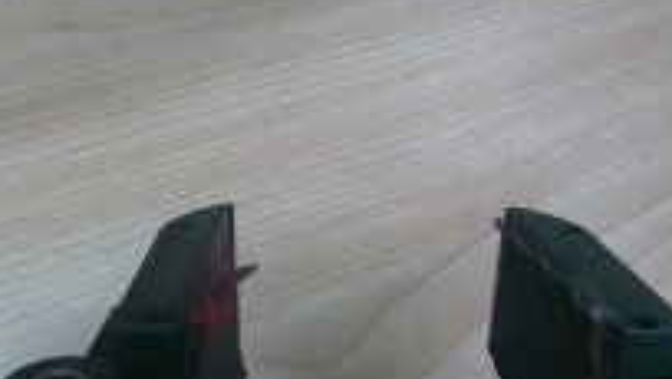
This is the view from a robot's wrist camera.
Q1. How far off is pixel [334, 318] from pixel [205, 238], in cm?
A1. 5.3

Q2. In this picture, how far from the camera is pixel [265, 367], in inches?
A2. 5.1

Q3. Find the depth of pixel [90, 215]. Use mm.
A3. 146

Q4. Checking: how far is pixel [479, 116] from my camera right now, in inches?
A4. 6.8

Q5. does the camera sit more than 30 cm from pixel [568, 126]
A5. no

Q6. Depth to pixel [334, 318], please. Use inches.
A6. 5.4

